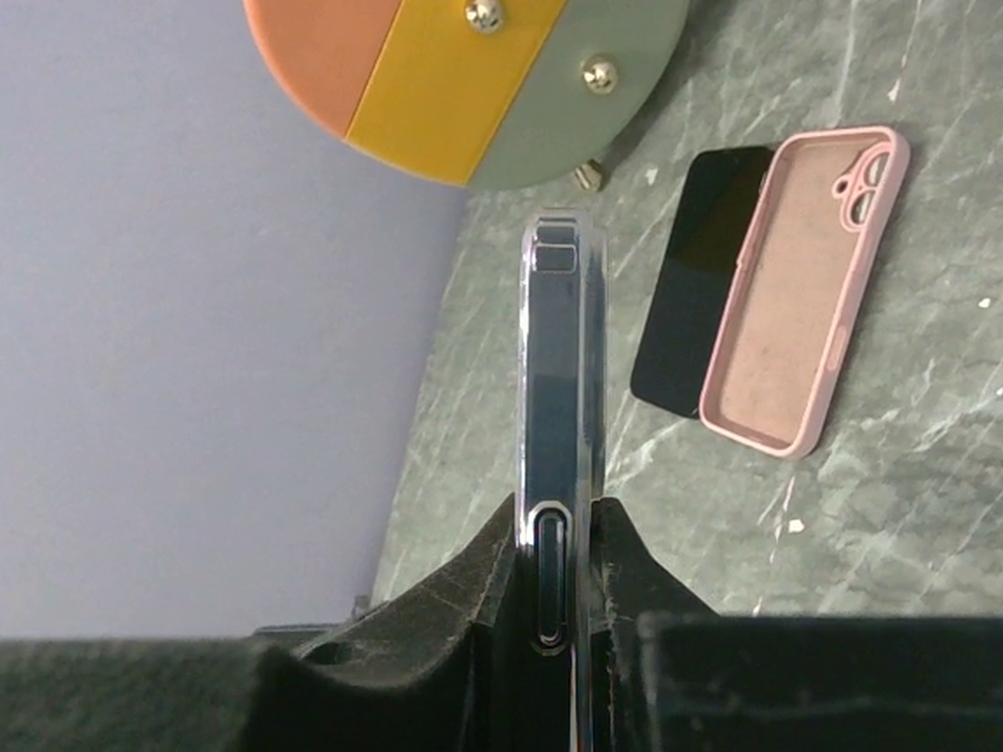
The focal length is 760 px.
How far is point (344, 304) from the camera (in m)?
0.739
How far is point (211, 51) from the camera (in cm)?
64.5
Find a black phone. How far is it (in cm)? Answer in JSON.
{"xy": [728, 170], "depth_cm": 41.3}
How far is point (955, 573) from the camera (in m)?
0.275
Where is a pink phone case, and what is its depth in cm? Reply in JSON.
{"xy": [836, 170], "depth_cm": 35.4}
